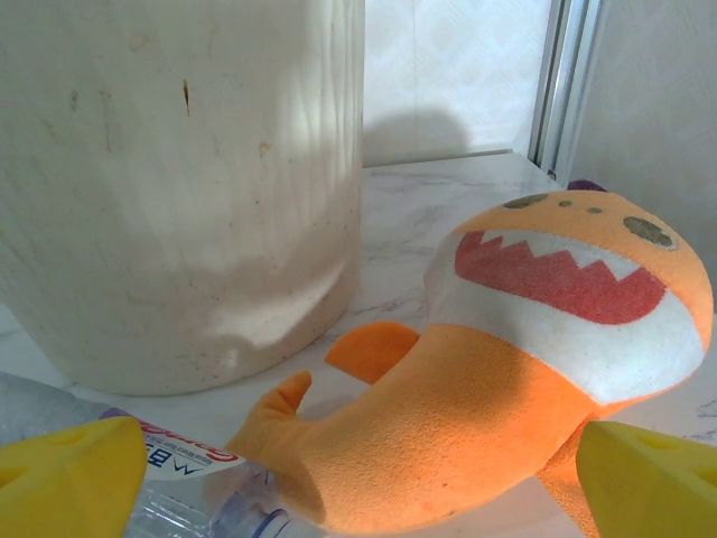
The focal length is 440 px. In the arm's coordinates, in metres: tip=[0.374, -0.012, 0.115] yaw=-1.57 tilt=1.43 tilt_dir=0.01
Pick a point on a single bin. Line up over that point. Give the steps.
Single bin: pixel (168, 168)
Spot straight below the gripper: below the picture
Offset right in the picture ~ -0.070 m
Offset up in the picture ~ 0.098 m
Picture right, in the arm's axes = (cos(yaw), sin(yaw)) = (cos(-1.57), sin(-1.57)) = (0.001, -1.000)
Picture up, in the arm's axes = (-sin(yaw), cos(yaw)) = (1.000, 0.001)
Move = offset right * picture right + offset up * picture up = -0.070 * (0.001, -1.000) + 0.098 * (1.000, 0.001) = (0.098, 0.070) m
Target = tip + move = (0.374, -0.012) + (0.098, 0.070) = (0.472, 0.058) m
Length of the move = sqrt(0.098**2 + 0.070**2) = 0.120 m
Lined up before moving (within 0.02 m)? 0.120 >= 0.02, so no
